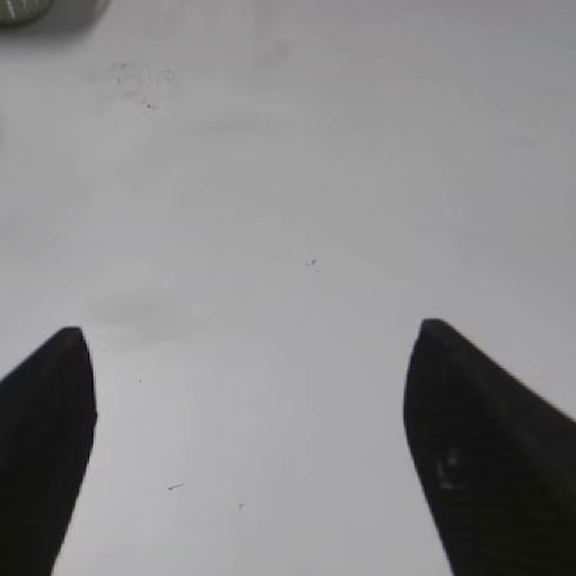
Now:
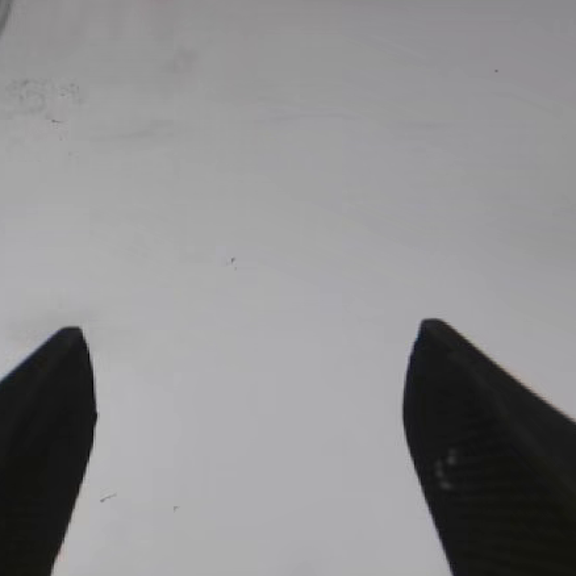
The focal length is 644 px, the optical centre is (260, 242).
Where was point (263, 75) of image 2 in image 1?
[357, 76]
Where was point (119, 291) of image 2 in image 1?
[198, 281]
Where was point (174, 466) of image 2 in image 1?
[240, 461]
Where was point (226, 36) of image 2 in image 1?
[323, 32]
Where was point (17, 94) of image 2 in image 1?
[115, 76]
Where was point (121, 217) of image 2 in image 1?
[206, 208]
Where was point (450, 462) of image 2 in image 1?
on the gripper
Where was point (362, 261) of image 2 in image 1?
[444, 277]
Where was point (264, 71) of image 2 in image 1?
[359, 72]
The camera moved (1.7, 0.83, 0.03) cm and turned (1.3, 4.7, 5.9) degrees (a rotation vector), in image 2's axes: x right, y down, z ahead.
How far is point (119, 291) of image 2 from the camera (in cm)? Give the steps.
Same point in image 1: (198, 281)
Lens distortion: small
Corrected for the turn = (198, 281) rotated by (-1.3, -4.7, -5.9) degrees = (149, 305)
Disparity in x = 149 - 119 = 30 px
Pixels from centre = 149 - 260 = -111 px
Depth = (focal length * move right - pixels from centre * move ahead) / disparity = (644 * 1.7 - (-111) * 0.03) / 30 = (1094.8 - (-3.33)) / 30 = 1098.13 / 30 = 36.6 cm
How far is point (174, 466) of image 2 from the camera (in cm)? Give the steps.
Same point in image 1: (240, 461)
Lens distortion: small
Corrected for the turn = (240, 461) rotated by (-1.3, -4.7, -5.9) degrees = (210, 482)
Disparity in x = 210 - 174 = 36 px
Pixels from centre = 210 - 260 = -50 px
Depth = (focal length * move right - pixels from centre * move ahead) / disparity = (644 * 1.7 - (-50) * 0.03) / 36 = (1094.8 - (-1.5)) / 36 = 1096.3 / 36 = 30.5 cm
